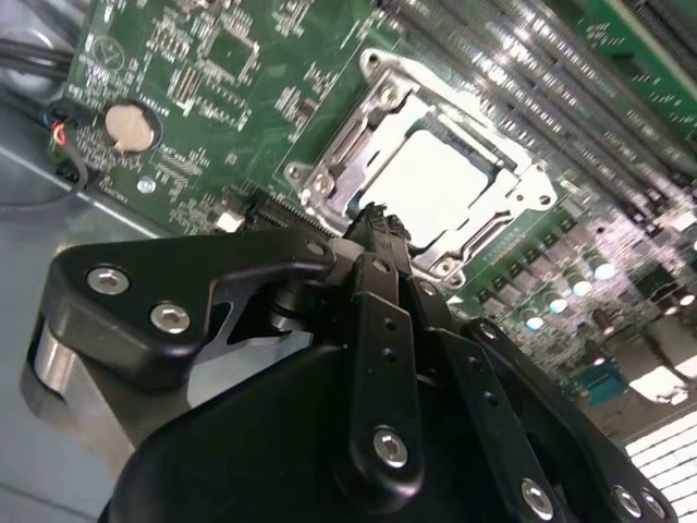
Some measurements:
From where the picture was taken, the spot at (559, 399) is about 10 cm away.
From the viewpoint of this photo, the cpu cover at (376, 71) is 16 cm away.
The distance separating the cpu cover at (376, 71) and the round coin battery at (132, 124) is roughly 10 cm.
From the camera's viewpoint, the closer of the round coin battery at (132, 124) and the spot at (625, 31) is the spot at (625, 31).
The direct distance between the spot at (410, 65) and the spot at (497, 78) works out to 3 cm.
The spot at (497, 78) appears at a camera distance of 16 cm.
